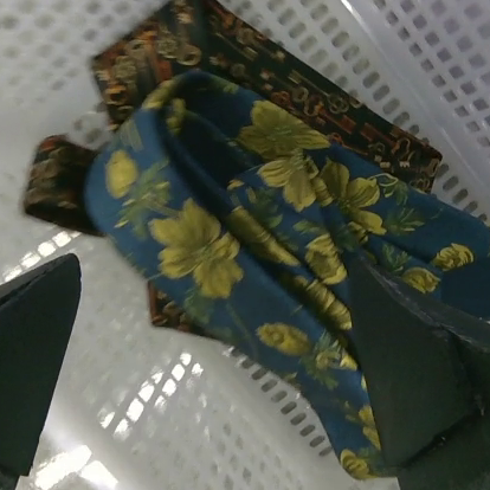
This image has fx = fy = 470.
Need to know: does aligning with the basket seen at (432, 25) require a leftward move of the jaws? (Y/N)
N
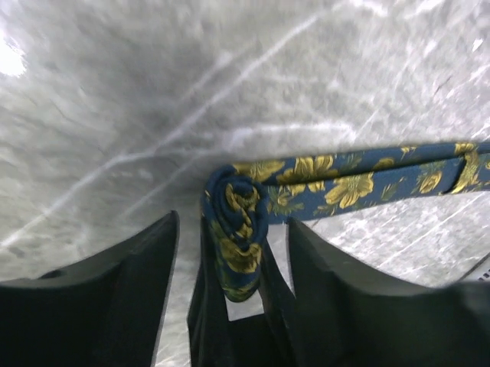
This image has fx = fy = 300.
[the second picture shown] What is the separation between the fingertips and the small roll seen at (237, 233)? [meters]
0.007 m
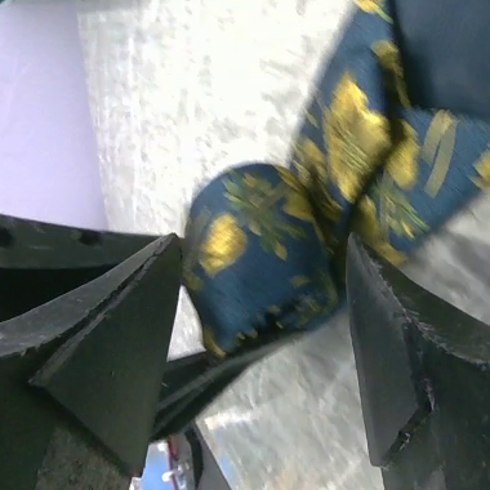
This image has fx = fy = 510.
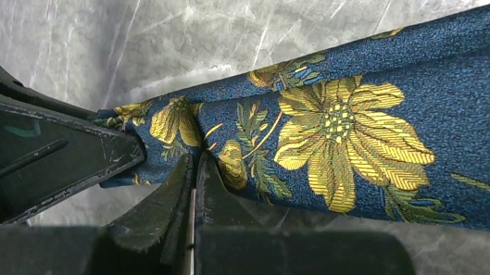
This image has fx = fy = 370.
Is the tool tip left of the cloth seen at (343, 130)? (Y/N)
Y
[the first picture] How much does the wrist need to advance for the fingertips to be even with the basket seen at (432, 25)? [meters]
0.137 m
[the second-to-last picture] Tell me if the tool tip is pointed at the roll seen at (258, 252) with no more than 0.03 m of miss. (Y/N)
Y
